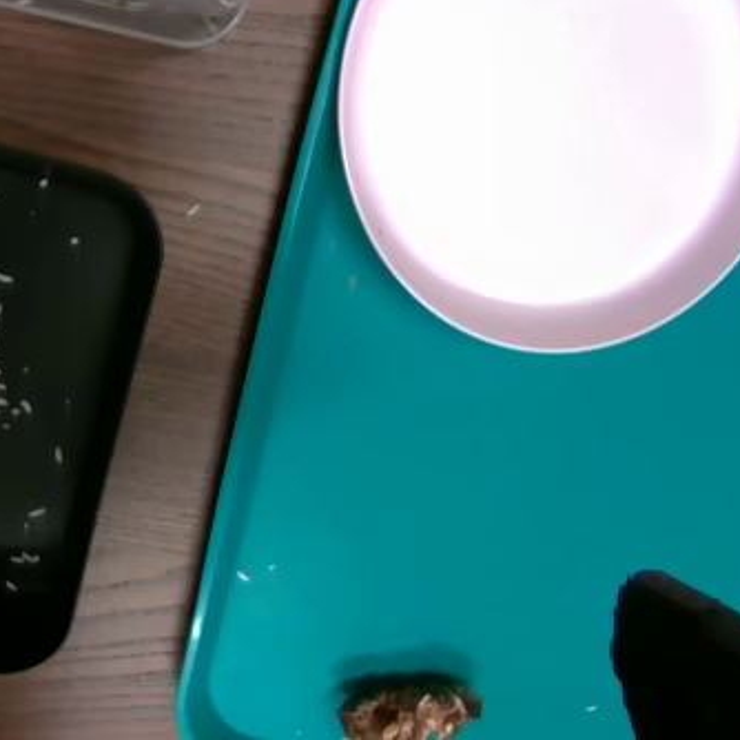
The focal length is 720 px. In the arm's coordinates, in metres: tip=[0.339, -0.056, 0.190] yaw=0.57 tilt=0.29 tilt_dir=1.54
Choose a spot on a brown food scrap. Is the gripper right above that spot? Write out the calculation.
Brown food scrap: at (413, 707)
Spot straight below the gripper: (189, 323)
Gap right in the picture ≈ 0.095 m
Gap up in the picture ≈ -0.175 m
Picture right, in the arm's axes = (cos(yaw), sin(yaw)) = (cos(0.57), sin(0.57)) = (0.842, 0.540)
Picture up, in the arm's axes = (-sin(yaw), cos(yaw)) = (-0.540, 0.842)
Move = gap right · picture right + gap up · picture up = 0.095 · (0.842, 0.540) + (-0.175) · (-0.540, 0.842) = (0.174, -0.096) m
Goal = tip + move = (0.339, -0.056) + (0.174, -0.096) = (0.513, -0.152) m
Length of the move = √(0.174² + (-0.096)²) = 0.199 m
Lined up (within 0.02 m)? 0.199 ≥ 0.02, so no
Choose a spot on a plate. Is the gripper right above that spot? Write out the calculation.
Plate: at (574, 74)
Spot straight below the gripper: (189, 323)
Gap right in the picture ≈ 0.150 m
Gap up in the picture ≈ 0.097 m
Picture right, in the arm's axes = (cos(yaw), sin(yaw)) = (cos(0.57), sin(0.57)) = (0.842, 0.540)
Picture up, in the arm's axes = (-sin(yaw), cos(yaw)) = (-0.540, 0.842)
Move = gap right · picture right + gap up · picture up = 0.150 · (0.842, 0.540) + 0.097 · (-0.540, 0.842) = (0.074, 0.163) m
Goal = tip + move = (0.339, -0.056) + (0.074, 0.163) = (0.413, 0.107) m
Length of the move = √(0.074² + 0.163²) = 0.179 m
Lined up (within 0.02 m)? 0.179 ≥ 0.02, so no
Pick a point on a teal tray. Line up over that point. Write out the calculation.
Teal tray: at (461, 475)
Spot straight below the gripper: (189, 323)
Gap right in the picture ≈ 0.117 m
Gap up in the picture ≈ -0.071 m
Picture right, in the arm's axes = (cos(yaw), sin(yaw)) = (cos(0.57), sin(0.57)) = (0.842, 0.540)
Picture up, in the arm's axes = (-sin(yaw), cos(yaw)) = (-0.540, 0.842)
Move = gap right · picture right + gap up · picture up = 0.117 · (0.842, 0.540) + (-0.071) · (-0.540, 0.842) = (0.137, 0.003) m
Goal = tip + move = (0.339, -0.056) + (0.137, 0.003) = (0.476, -0.053) m
Length of the move = √(0.137² + 0.003²) = 0.137 m
Lined up before moving (within 0.02 m)? 0.137 ≥ 0.02, so no
